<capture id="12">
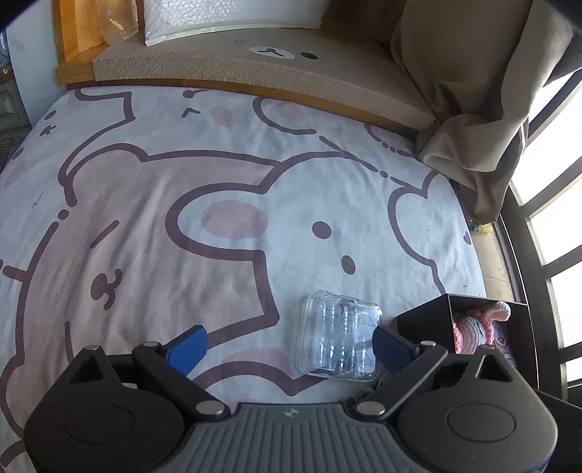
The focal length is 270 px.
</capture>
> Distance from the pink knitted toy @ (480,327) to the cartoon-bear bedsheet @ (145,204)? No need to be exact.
35cm.
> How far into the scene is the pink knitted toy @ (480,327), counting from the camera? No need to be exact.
22cm.
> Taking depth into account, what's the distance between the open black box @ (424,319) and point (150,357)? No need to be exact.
22cm.
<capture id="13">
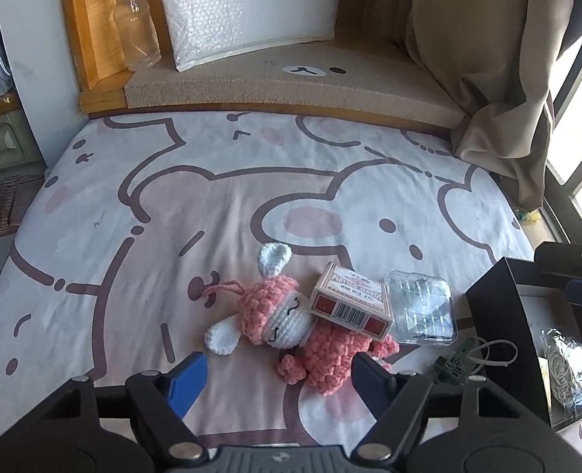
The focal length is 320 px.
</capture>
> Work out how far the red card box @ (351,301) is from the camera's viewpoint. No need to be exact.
21cm.
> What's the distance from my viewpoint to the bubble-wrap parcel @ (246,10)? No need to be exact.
44cm.
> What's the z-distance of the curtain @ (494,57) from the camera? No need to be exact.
43cm.
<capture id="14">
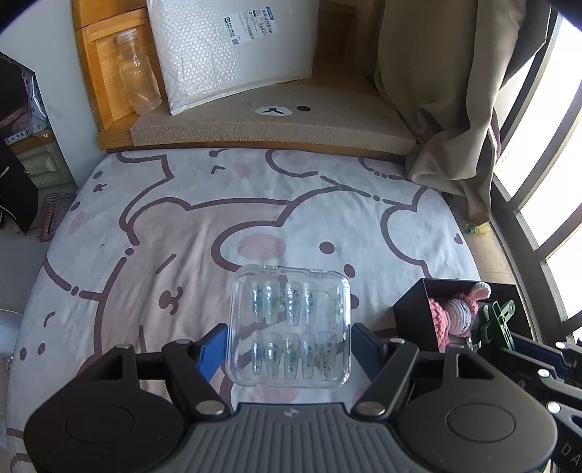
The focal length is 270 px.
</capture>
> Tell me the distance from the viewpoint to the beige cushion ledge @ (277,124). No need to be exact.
42cm.
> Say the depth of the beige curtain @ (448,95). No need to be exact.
39cm.
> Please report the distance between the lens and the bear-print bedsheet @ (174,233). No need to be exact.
35cm.
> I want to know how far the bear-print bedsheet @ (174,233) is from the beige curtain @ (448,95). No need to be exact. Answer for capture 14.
56cm.
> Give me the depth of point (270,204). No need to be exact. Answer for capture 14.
39cm.
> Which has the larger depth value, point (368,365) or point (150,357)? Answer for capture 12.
Point (368,365).
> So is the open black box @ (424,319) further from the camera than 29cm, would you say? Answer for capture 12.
No.
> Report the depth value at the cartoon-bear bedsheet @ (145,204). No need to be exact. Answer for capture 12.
23cm.
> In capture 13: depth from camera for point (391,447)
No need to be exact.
6cm.
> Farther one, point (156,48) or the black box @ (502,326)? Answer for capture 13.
Point (156,48).
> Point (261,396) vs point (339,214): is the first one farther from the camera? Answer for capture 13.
No.
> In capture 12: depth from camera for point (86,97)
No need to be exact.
27cm.
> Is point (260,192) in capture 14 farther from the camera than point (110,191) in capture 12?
Yes.
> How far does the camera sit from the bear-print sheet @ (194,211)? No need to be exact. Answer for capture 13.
33cm.
